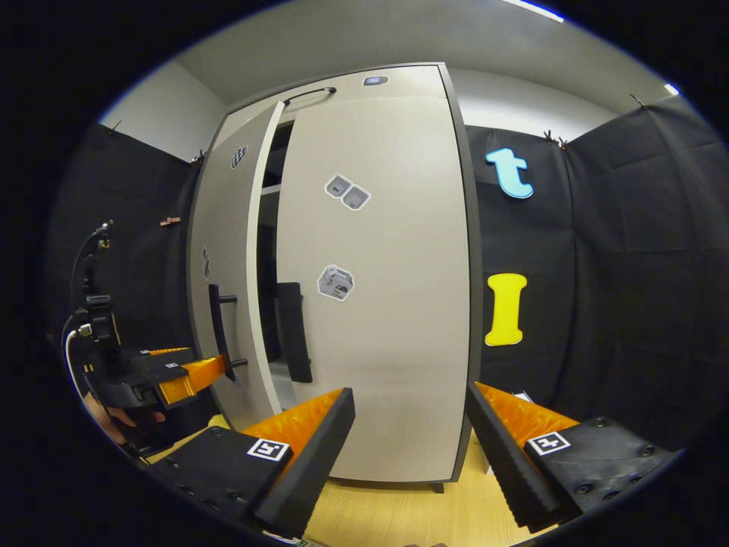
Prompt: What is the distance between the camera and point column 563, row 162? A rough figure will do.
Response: 30in.

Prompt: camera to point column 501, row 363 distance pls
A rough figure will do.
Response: 32in.

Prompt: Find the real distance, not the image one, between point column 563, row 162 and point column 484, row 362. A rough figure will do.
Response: 44in.

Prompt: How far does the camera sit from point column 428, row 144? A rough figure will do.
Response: 11in.

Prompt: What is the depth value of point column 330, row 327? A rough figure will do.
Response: 12in.

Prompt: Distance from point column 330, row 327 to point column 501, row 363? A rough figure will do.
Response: 34in.

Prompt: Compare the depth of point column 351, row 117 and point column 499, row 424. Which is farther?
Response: Point column 351, row 117.

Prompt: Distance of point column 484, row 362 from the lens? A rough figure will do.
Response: 33in.

